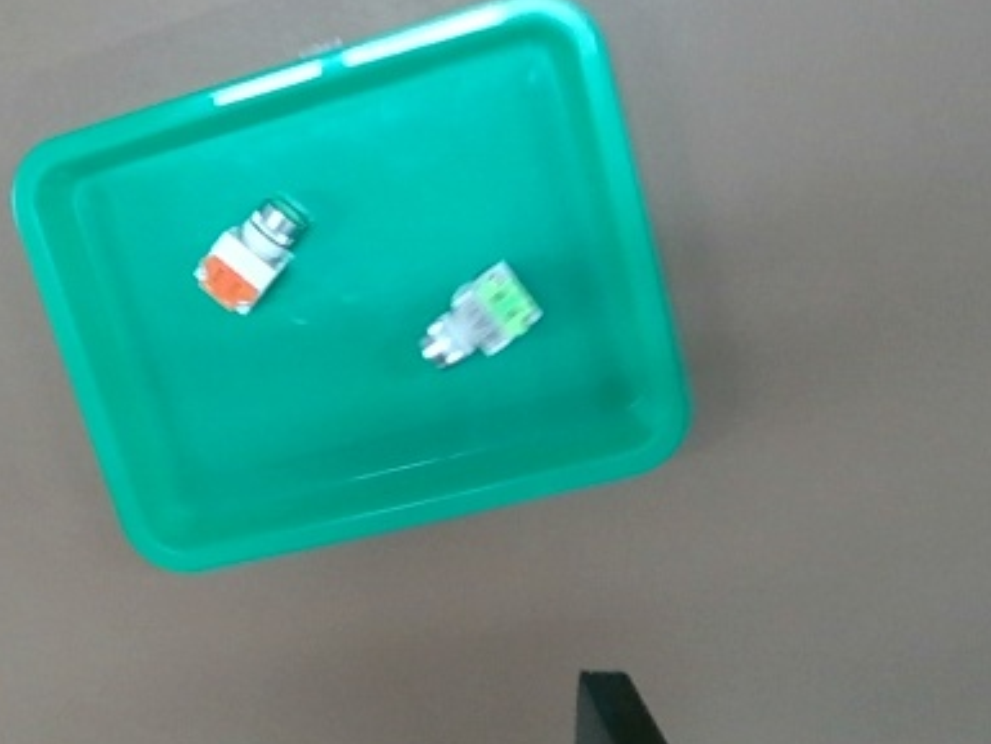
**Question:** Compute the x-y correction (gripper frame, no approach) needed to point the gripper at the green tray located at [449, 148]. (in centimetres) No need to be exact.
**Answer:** That's 6 cm to the right and 12 cm up.

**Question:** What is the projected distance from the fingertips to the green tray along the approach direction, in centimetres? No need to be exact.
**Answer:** Approximately 40 cm.

